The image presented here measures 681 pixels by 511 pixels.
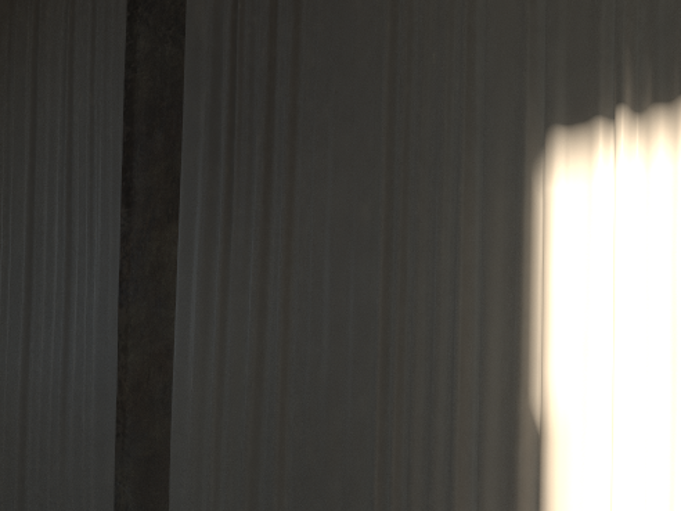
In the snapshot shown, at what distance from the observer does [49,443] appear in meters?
12.6

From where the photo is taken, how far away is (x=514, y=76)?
9334 mm

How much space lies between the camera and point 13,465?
1313 cm

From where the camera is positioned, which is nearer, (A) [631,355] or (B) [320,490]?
(A) [631,355]

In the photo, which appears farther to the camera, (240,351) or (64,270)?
(64,270)

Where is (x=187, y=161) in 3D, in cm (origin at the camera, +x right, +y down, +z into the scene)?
(-144, -86, 1183)

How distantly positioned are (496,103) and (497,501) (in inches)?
116

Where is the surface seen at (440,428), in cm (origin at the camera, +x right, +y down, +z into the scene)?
(76, 130, 914)

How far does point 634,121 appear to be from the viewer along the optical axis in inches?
337

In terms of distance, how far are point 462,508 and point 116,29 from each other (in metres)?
6.63

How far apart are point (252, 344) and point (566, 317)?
3181 mm

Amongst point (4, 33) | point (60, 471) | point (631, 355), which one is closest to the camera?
point (631, 355)

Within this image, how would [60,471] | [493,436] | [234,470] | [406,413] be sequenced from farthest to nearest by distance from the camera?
[60,471] > [234,470] > [406,413] > [493,436]

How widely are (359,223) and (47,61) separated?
5266mm

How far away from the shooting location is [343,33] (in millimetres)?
10630

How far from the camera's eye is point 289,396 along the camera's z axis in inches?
408

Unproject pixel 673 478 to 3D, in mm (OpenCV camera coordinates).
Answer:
(2161, 1426, 7743)

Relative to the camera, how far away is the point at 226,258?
11203mm

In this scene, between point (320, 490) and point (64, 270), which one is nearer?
point (320, 490)

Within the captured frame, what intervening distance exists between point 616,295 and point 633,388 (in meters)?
0.63

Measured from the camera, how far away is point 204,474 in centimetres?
1100

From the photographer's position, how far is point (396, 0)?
10.3m

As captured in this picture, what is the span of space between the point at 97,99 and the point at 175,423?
367cm
